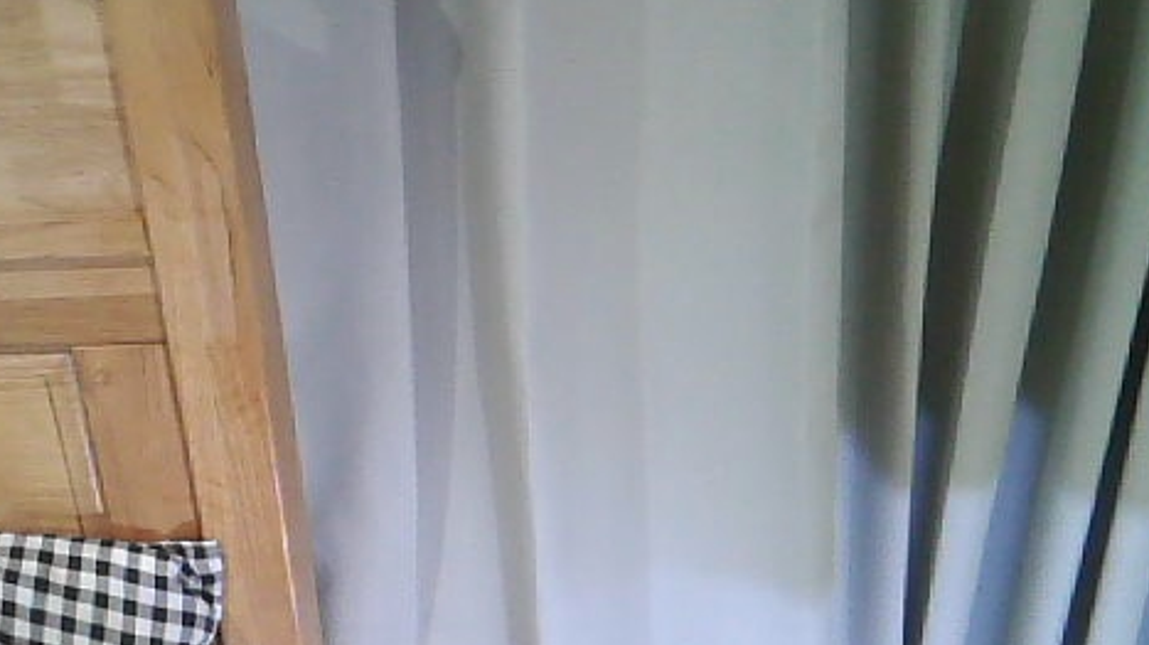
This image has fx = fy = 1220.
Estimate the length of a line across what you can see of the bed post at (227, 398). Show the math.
Real size ≈ 7.3 cm
Opposite edges: (181, 405), (289, 389)
Size in the image = √((289 - 181)² + (405 - 389)²) = 109 px
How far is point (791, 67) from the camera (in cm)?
81.4
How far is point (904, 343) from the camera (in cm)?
96.4
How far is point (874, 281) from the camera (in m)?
0.96
